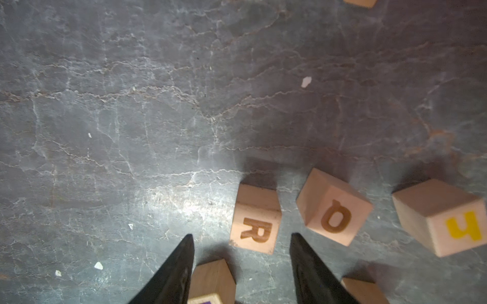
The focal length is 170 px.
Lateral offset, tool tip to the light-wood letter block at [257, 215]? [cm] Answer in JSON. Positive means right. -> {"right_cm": 1.0}
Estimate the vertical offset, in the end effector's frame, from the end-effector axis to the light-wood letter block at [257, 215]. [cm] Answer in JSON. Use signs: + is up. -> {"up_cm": 0.4}
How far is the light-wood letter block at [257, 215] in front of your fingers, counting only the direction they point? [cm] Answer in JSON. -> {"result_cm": 1.7}
